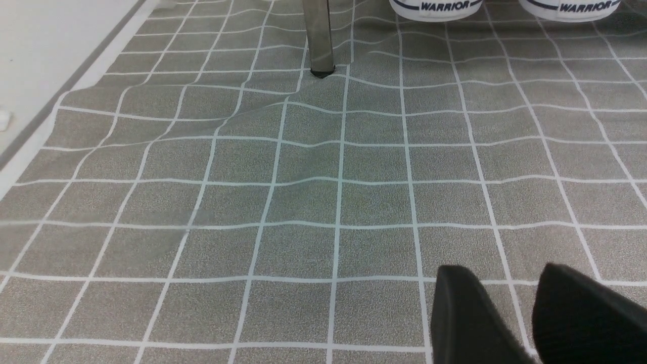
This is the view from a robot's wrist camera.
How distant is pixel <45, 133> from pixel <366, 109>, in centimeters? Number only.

28.8

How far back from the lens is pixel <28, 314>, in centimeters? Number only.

27.2

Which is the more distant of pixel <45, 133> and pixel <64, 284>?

pixel <45, 133>

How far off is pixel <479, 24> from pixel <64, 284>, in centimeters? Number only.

48.1

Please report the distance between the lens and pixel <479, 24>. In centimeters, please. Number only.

52.2

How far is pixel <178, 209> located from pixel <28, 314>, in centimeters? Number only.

10.9

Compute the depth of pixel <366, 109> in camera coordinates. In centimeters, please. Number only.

41.2

